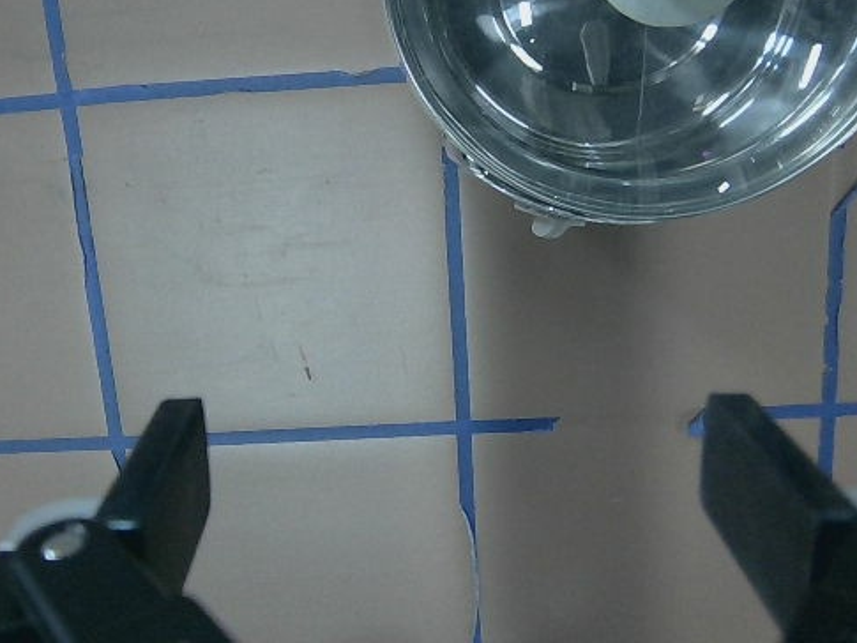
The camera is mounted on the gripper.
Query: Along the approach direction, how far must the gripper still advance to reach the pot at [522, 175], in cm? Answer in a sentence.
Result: Measured along the approach axis, the fingertips are short of the pot at [522, 175] by 23.1 cm.
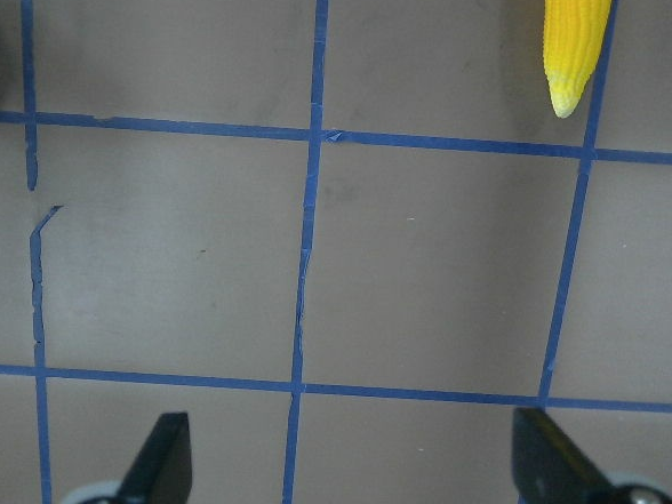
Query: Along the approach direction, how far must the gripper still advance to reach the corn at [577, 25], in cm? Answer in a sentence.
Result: Measured along the approach axis, the fingertips are short of the corn at [577, 25] by 25.3 cm.
